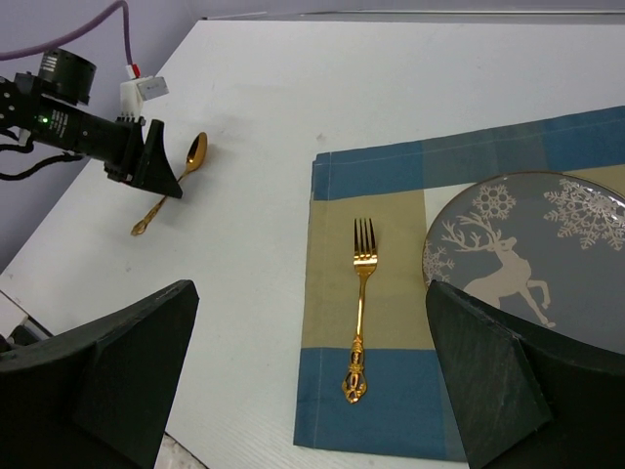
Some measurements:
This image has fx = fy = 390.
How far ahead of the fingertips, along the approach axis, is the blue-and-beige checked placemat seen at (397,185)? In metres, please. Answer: About 0.284 metres
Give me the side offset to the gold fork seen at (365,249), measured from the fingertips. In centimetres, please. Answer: Right 6.5 centimetres
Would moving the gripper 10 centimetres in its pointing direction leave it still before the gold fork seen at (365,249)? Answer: Yep
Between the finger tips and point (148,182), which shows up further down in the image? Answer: The finger tips
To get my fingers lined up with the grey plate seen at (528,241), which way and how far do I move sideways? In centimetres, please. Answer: Right 22.5 centimetres
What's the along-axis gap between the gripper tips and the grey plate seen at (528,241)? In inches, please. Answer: About 6.7 inches
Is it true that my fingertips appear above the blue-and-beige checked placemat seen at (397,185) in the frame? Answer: Nope
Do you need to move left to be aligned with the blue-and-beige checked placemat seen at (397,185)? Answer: Nope
